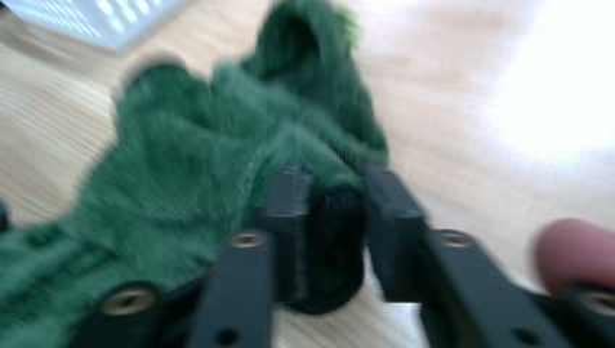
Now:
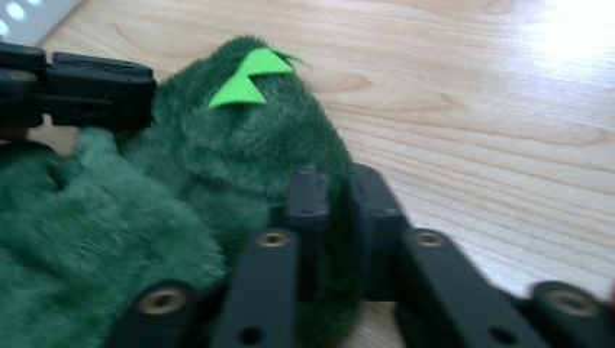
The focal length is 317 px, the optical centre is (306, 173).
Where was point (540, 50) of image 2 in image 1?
[518, 47]
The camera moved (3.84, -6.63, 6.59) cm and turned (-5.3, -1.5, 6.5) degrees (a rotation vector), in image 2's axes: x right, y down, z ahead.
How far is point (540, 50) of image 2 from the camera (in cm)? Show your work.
Same point in image 1: (518, 47)
Lens distortion: small
With the camera's turn undone = (518, 47) rotated by (5.3, 1.5, -6.5) degrees = (522, -17)
Parallax in y = -17 - 50 = -67 px
Pixels from centre = -17 - 173 = -190 px
Depth = (focal length × move down - pixels from centre × move ahead) / parallax = (317 × (-6.63) - (-190) × 6.59) / (-67) = (-2101.71 - (-1252.1)) / (-67) = -849.61 / (-67) = 12.7 cm
